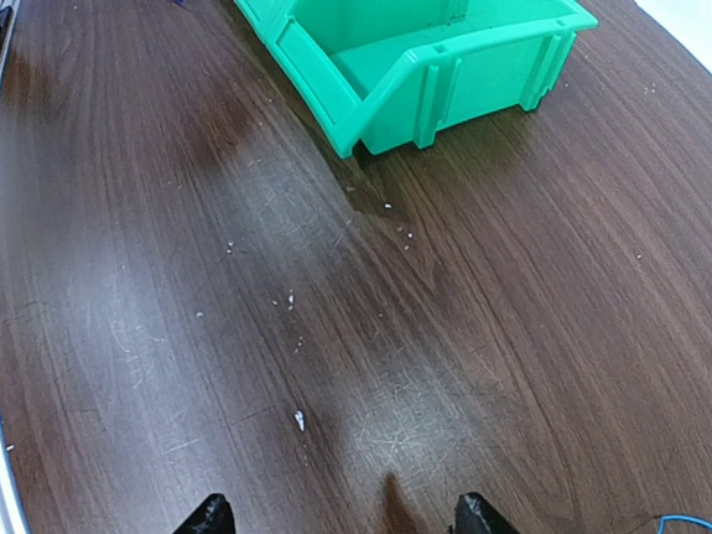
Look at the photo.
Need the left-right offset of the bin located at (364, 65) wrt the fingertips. Lining my fingers up with the bin located at (364, 65) takes a sideways move of 0.018m right.
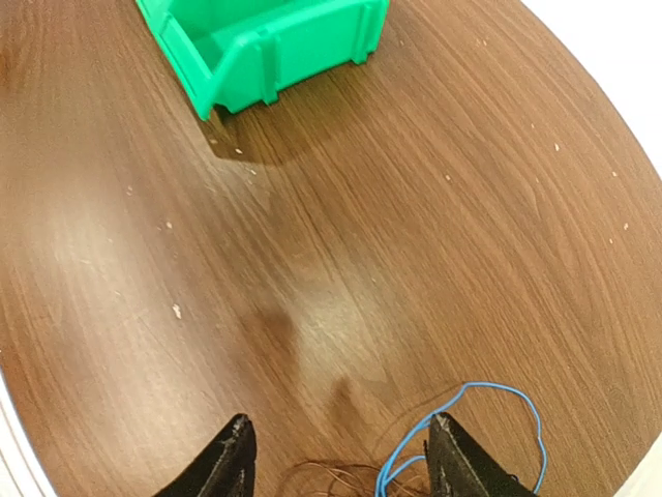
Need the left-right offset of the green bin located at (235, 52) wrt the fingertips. Lining my fingers up with the green bin located at (235, 52) takes a sideways move of 0.065m left.
